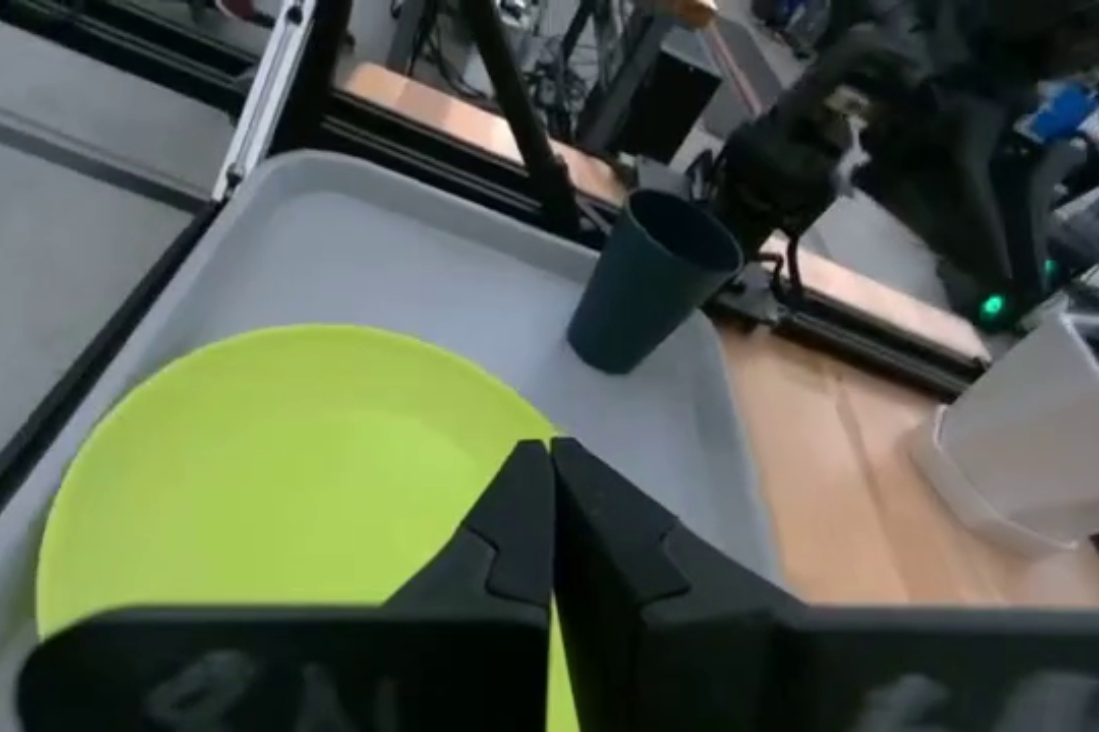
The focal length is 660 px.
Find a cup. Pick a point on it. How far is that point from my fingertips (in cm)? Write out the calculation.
Where the fingertips would meet: at (549, 478), depth ≈ 10.9 cm
Cup: at (662, 267), depth ≈ 37.8 cm
Ahead = object depth − fingertip depth = 37.8 − 10.9 = 26.9 cm
Right of the fingertips ≈ 9.1 cm
Down from the fingertips ≈ -7.5 cm
Distance = √(ahead² + right² + down²) = √(26.9² + 9.1² + (-7.5)²) = 29.4 cm
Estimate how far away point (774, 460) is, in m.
0.465
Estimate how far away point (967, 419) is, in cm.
51.2
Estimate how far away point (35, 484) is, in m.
0.238
